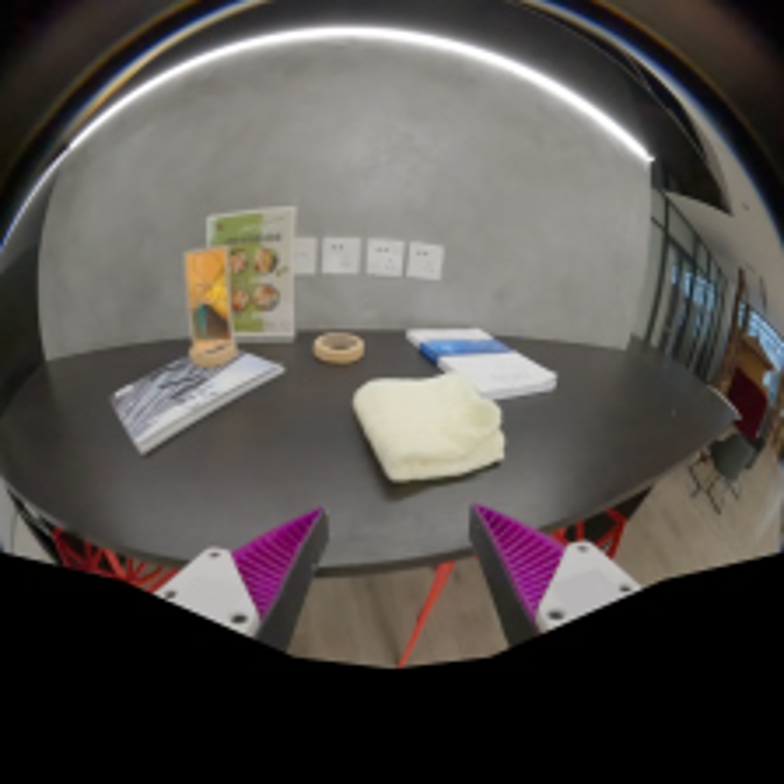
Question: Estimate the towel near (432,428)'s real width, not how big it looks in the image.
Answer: 17.0 cm

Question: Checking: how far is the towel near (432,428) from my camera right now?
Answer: 37.5 cm

